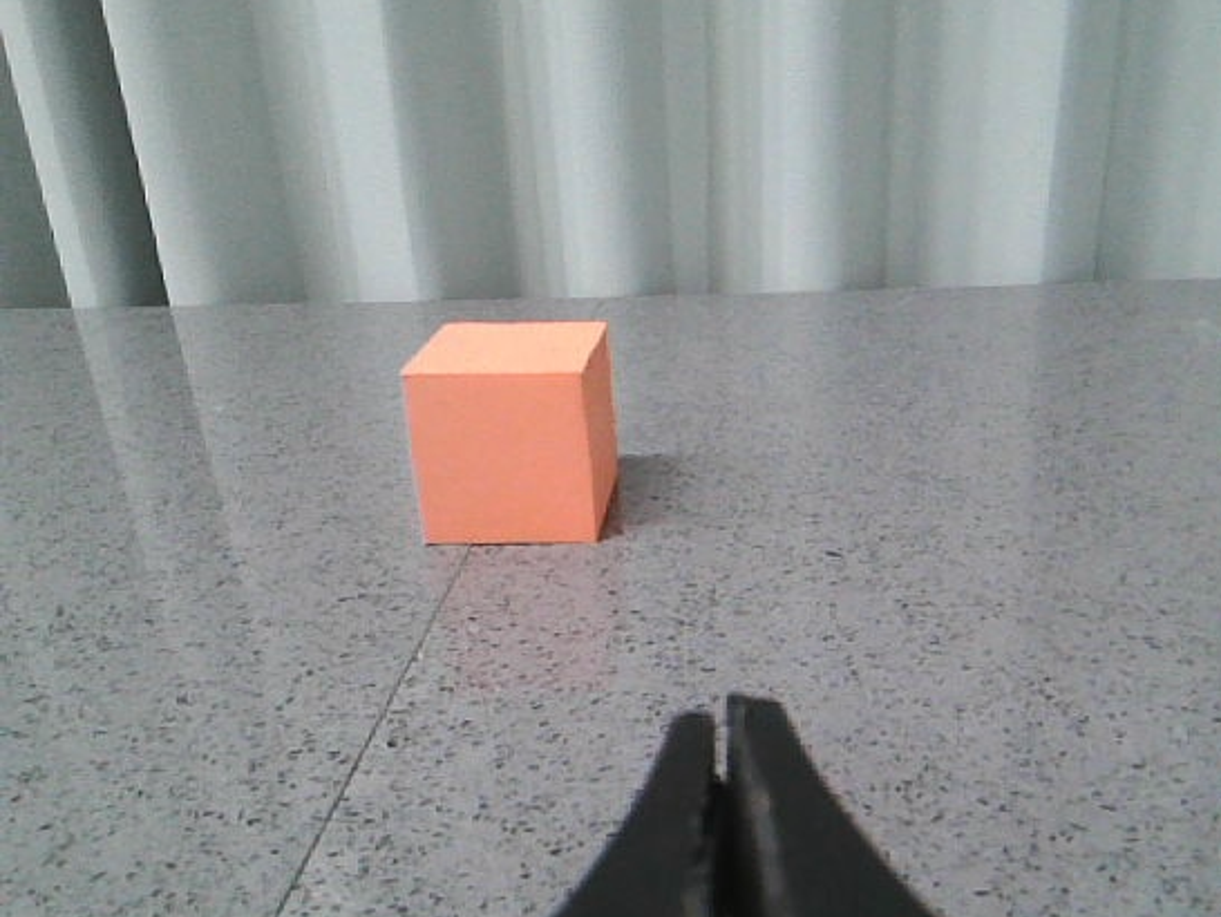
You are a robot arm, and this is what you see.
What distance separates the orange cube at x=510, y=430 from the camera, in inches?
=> 14 in
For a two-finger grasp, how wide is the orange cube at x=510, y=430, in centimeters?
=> 7 cm
